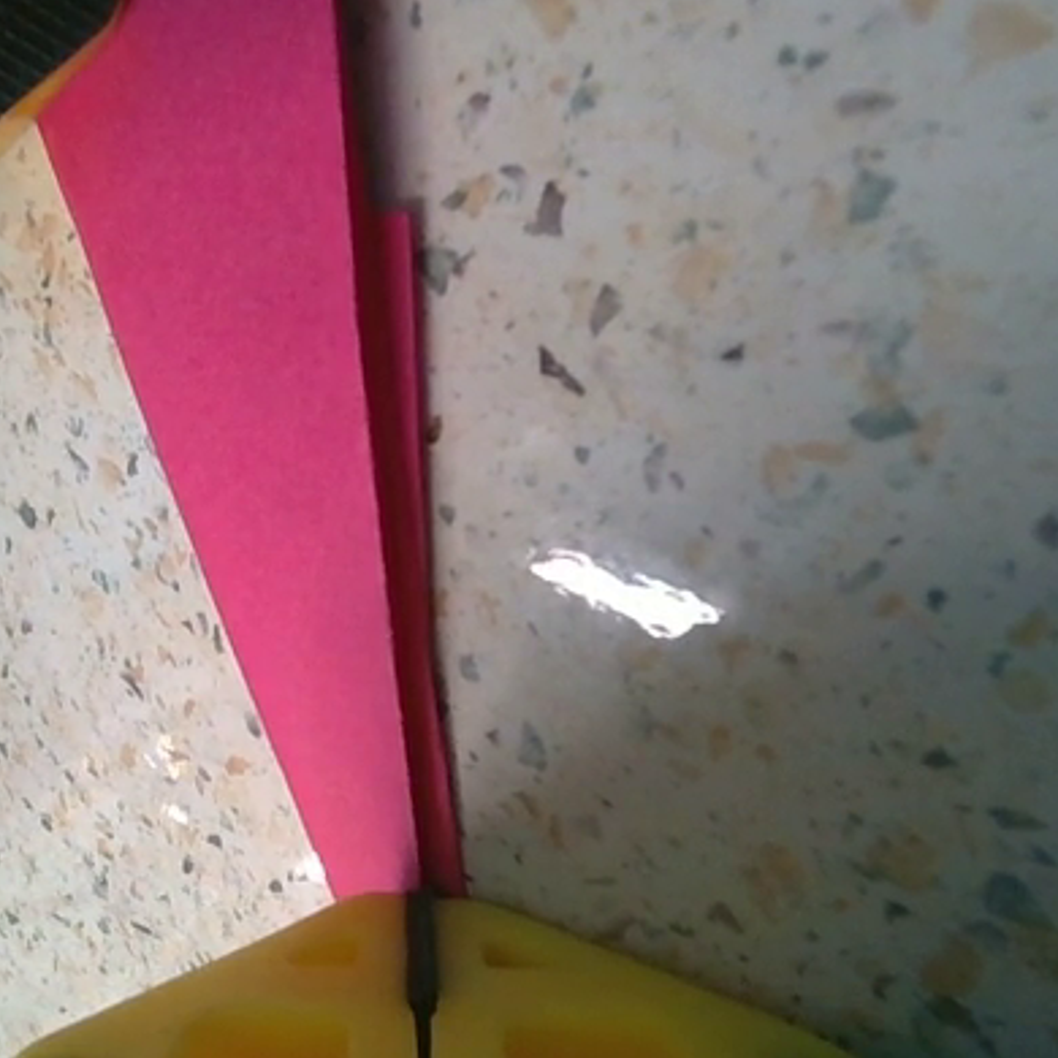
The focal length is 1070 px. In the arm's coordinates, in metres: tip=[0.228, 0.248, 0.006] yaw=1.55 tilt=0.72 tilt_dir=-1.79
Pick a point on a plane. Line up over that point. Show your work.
Plane: pixel (231, 305)
Going straight down, the gripper lands at: (442, 941)
Gap right in the picture ~ -0.021 m
Gap up in the picture ~ 0.055 m
Picture right, in the arm's axes = (cos(yaw), sin(yaw)) = (cos(1.55), sin(1.55)) = (0.021, 1.000)
Picture up, in the arm's axes = (-sin(yaw), cos(yaw)) = (-1.000, 0.021)
Move = gap right * picture right + gap up * picture up = -0.021 * (0.021, 1.000) + 0.055 * (-1.000, 0.021) = (-0.055, -0.020) m
Goal = tip + move = (0.228, 0.248) + (-0.055, -0.020) = (0.173, 0.228) m
Distance to move = sqrt((-0.055)**2 + (-0.020)**2) = 0.059 m
Lined up before moving (within 0.02 m)? 0.059 >= 0.02, so no
